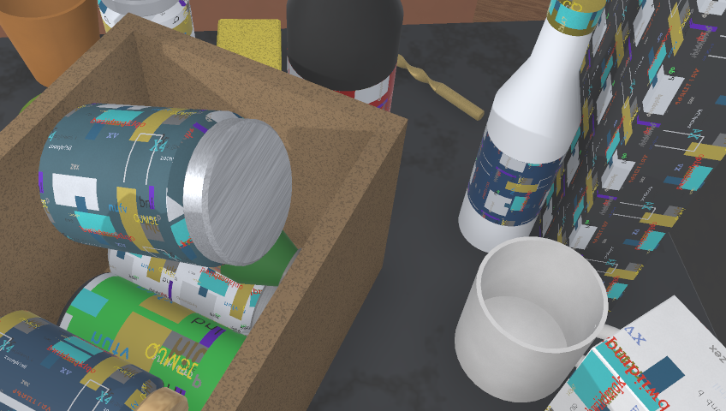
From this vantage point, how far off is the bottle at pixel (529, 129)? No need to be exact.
47 centimeters
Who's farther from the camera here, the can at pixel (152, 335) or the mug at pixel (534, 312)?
The mug
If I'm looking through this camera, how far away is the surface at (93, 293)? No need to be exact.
46 centimeters
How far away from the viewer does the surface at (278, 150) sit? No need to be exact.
38 centimeters
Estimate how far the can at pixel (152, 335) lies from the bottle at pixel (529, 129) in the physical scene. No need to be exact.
27 centimeters
